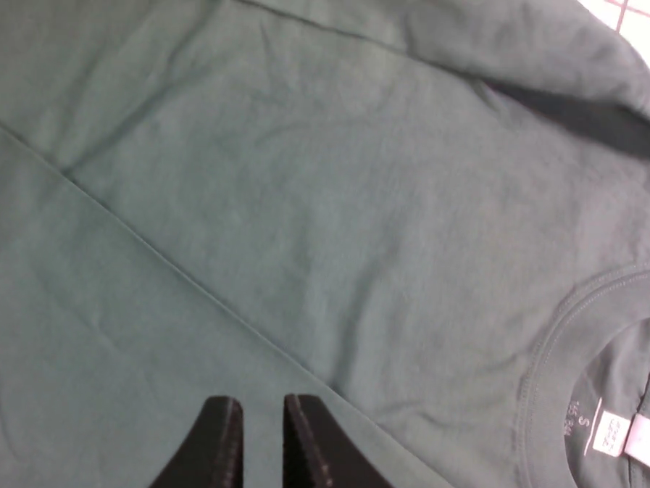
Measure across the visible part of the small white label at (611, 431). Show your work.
Real size ~ 2.1 cm
Edge pixels: (604, 453), (617, 415)
Apparent size = sqrt((617 - 604)**2 + (453 - 415)**2) = 40 px
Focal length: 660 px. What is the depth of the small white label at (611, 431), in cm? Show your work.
Depth = focal length * real size / apparent size = 660 * 2.1 / 40 = 34.6 cm
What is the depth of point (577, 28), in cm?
37.3
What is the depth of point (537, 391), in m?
0.34
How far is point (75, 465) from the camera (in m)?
0.29
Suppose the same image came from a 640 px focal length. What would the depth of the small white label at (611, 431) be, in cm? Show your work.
Depth = focal length * real size / apparent size = 640 * 2.1 / 40 = 33.6 cm
